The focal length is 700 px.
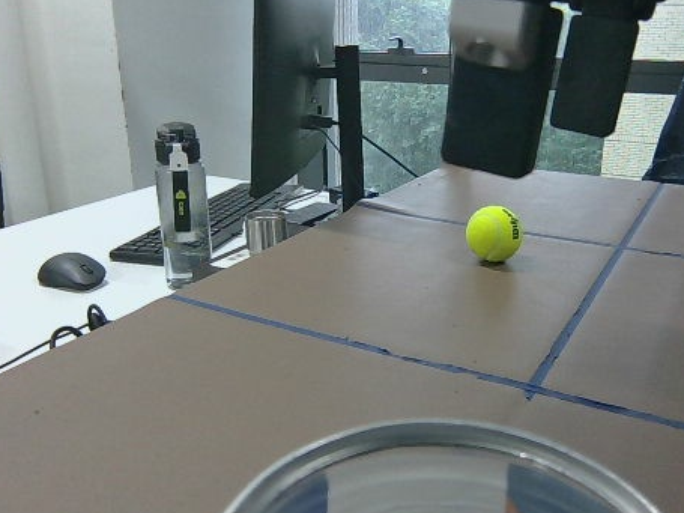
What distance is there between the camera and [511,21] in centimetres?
19.9

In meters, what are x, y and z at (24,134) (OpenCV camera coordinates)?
(-1.105, -0.426, 2.527)

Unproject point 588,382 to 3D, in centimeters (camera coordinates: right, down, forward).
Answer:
(20.4, 10.5, 56.7)

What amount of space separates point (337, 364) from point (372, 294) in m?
0.162

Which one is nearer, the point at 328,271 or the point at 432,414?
the point at 432,414

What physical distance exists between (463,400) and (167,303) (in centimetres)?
34.9

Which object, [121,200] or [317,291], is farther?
[121,200]

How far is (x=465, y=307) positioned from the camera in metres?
0.721

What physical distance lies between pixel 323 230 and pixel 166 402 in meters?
0.462

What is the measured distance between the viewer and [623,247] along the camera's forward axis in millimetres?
888

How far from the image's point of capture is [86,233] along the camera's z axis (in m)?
1.315

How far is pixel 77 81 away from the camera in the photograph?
2.392m

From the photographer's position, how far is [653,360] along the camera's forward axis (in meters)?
0.599

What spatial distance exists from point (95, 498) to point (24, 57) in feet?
7.736

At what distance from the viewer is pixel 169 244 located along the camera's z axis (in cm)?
103.2

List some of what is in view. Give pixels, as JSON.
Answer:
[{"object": "holder", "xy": [445, 438]}]

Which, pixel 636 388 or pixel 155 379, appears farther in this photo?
pixel 155 379

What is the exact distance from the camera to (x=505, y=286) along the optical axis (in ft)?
2.532
